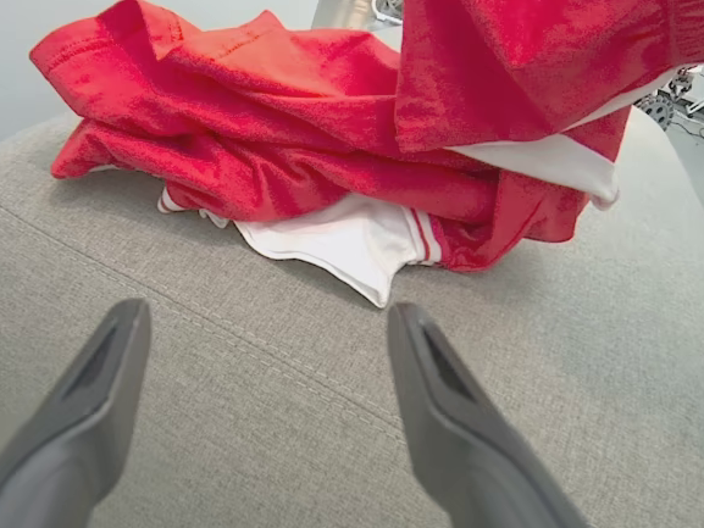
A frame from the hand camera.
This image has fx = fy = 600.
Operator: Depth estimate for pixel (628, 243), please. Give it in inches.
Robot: 18.2
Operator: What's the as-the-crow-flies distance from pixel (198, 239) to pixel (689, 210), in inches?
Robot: 18.4
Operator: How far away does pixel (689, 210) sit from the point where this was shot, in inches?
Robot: 22.8
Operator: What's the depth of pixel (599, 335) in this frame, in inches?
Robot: 13.5
